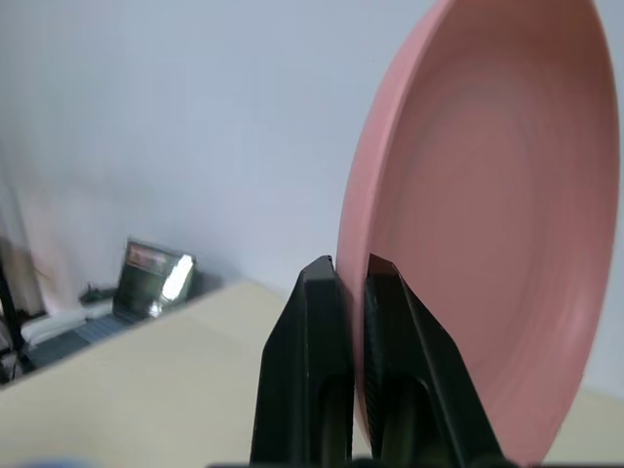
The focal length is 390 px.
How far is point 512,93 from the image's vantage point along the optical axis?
14.3 cm

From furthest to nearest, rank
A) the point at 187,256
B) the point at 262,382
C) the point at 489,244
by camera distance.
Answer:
the point at 187,256 → the point at 489,244 → the point at 262,382

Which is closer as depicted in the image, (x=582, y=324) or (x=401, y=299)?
(x=401, y=299)

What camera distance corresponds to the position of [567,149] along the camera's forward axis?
0.17m

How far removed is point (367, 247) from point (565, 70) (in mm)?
132

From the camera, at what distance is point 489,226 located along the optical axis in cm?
15.4

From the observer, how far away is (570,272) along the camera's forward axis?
0.19 m

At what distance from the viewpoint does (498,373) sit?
171 millimetres

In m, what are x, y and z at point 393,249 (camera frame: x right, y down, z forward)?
(0.026, 0.004, 0.116)

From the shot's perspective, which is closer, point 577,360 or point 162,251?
point 577,360

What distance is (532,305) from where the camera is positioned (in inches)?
7.19

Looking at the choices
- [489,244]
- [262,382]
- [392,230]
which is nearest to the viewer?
[262,382]

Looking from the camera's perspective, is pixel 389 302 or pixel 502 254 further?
pixel 502 254

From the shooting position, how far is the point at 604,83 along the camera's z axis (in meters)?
0.15

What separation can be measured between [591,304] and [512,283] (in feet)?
0.15

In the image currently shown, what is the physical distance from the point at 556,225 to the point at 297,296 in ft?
0.54

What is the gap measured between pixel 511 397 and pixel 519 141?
4.33 inches

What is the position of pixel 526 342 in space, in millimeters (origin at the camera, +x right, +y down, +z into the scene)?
(103, 51, 179)

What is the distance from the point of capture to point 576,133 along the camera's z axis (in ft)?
0.55

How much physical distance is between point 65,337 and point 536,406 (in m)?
1.10

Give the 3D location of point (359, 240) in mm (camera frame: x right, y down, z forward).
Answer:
(10, 1, 74)

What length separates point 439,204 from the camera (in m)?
0.13

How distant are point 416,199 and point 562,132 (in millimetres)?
94
